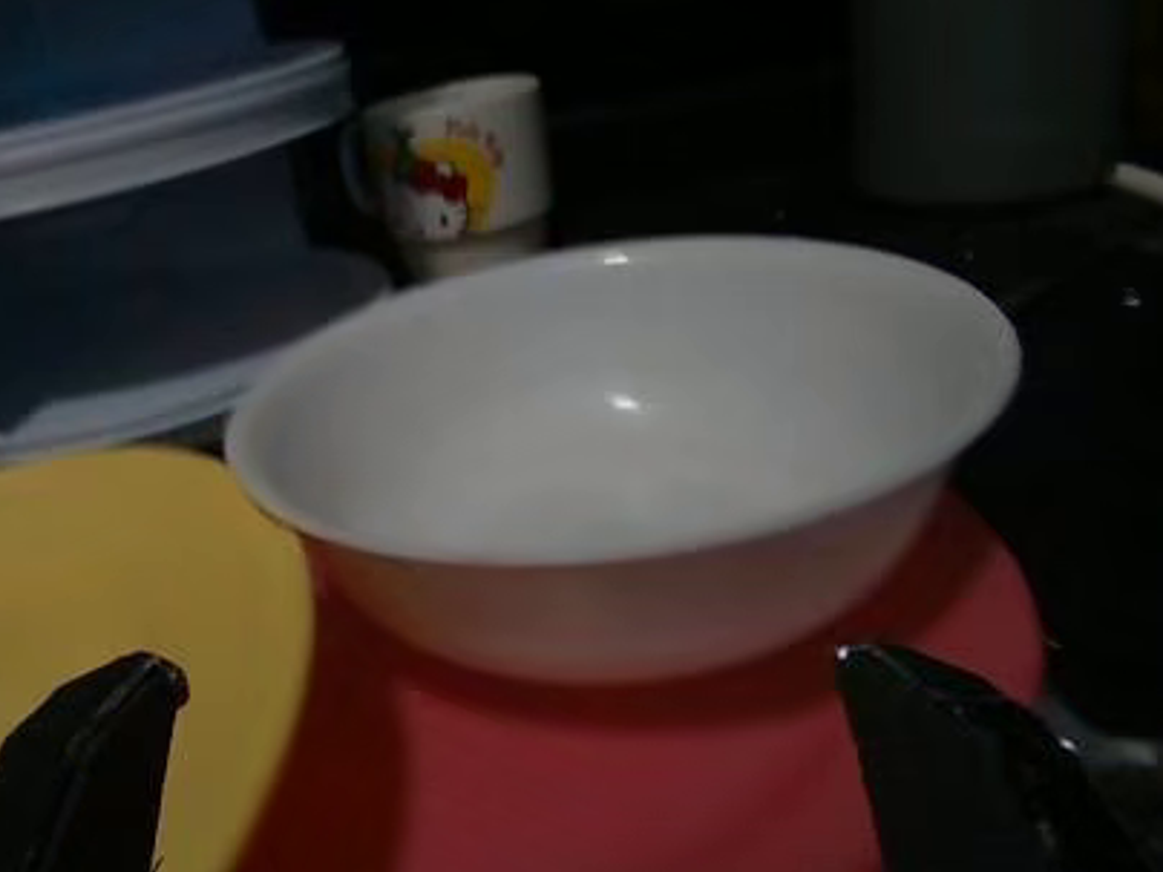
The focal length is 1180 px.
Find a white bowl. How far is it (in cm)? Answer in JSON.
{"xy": [626, 447], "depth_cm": 29.9}
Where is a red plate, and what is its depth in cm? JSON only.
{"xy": [597, 818], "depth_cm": 20.1}
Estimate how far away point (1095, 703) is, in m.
0.215
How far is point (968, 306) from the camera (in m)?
0.237
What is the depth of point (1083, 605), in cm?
24.3
